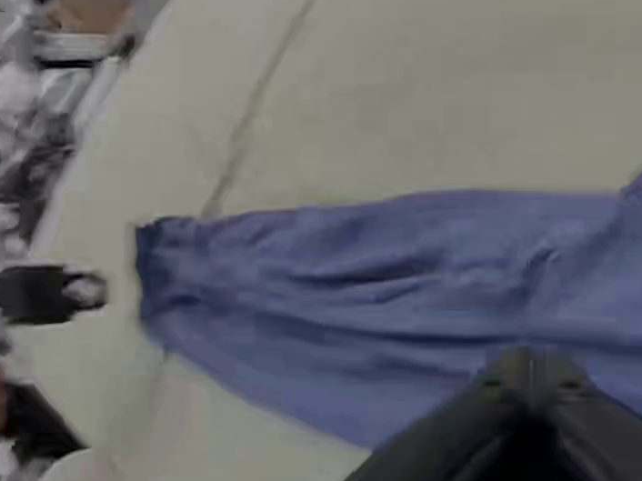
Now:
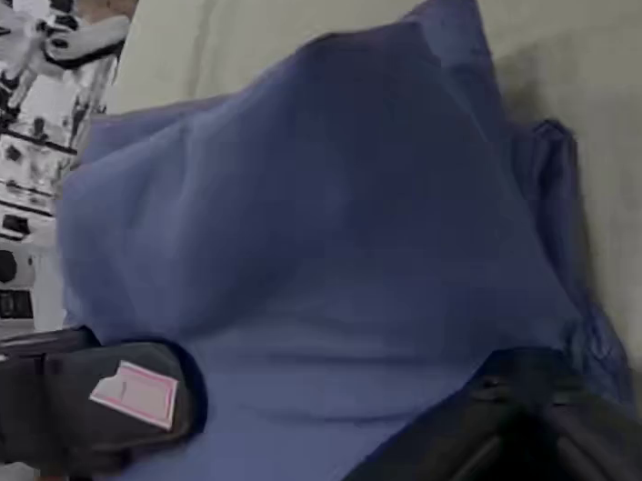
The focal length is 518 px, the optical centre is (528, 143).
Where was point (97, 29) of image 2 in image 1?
[74, 40]
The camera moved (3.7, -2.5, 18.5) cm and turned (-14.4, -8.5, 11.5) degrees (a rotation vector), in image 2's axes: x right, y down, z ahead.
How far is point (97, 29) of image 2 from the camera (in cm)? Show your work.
Match in image 1: (74, 40)
Lens distortion: too large to triangulate
Estimated depth ≈ 204.6 cm
